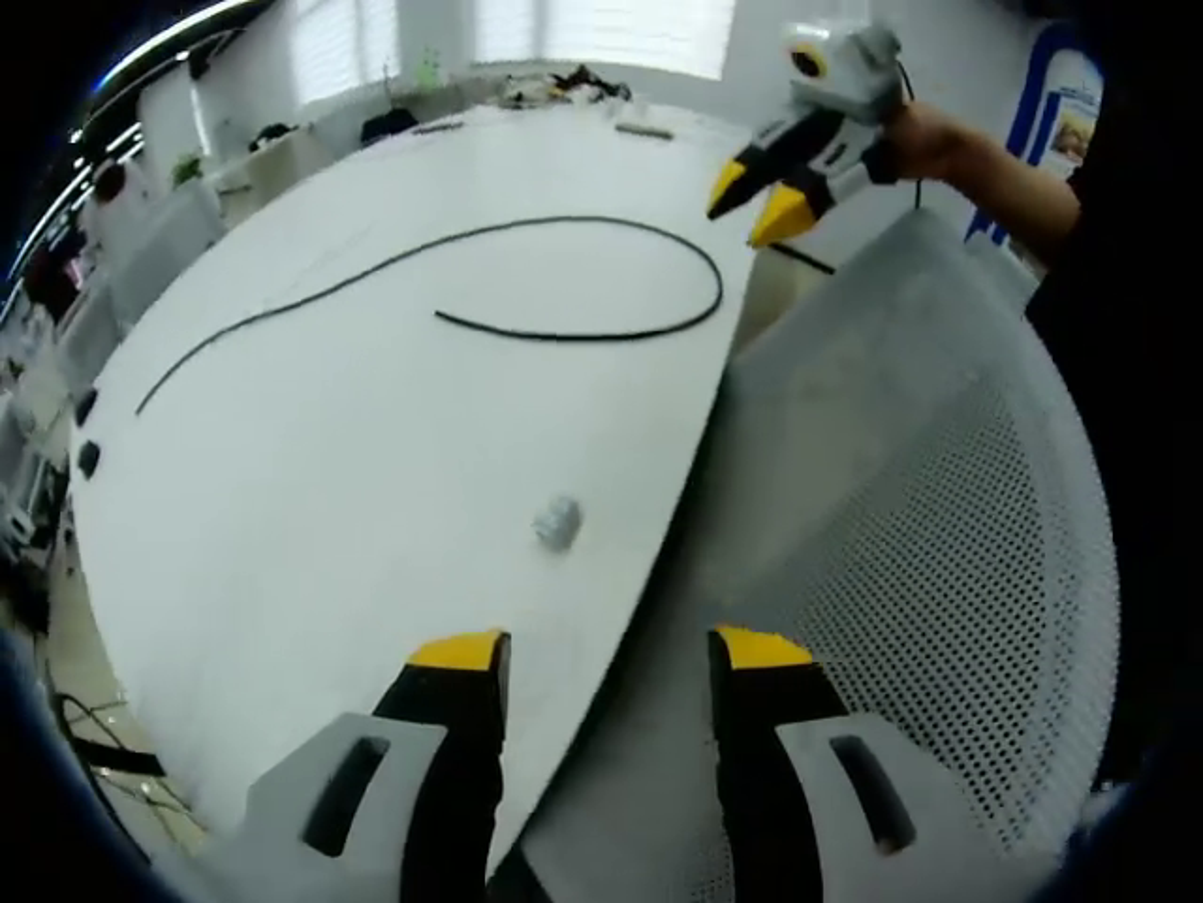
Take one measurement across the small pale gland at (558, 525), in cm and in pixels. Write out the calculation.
Physical size ≈ 3.7 cm
Edge pixels: (541, 543), (579, 505)
Size in the image = sqrt((579 - 541)^2 + (543 - 505)^2) = 54 px
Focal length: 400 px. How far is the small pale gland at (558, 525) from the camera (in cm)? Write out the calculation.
Distance from the camera = focal length * physical size / size in the image = 400 * 3.7 / 54 = 27.4 cm
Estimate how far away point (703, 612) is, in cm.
23.8
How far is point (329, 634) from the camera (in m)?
0.200
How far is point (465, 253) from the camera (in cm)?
42.7
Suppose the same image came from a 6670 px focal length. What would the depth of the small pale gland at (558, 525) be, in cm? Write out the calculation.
Distance from the camera = focal length * physical size / size in the image = 6670 * 3.7 / 54 = 457.0 cm
